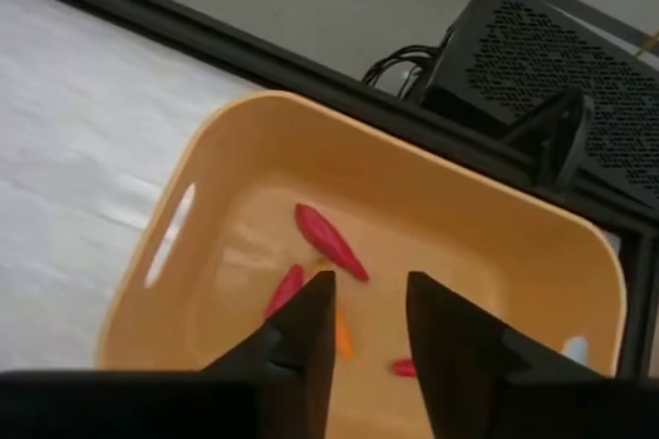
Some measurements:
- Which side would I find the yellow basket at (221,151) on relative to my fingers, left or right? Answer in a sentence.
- The yellow basket at (221,151) is positioned to the gripper's left.
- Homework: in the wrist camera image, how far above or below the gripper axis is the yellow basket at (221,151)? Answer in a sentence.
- To line the gripper up with the yellow basket at (221,151) in its own frame, it must move 1.9 cm up.
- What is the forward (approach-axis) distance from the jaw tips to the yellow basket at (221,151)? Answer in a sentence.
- The gripper's remaining advance to be level with the yellow basket at (221,151) is 8.4 cm.
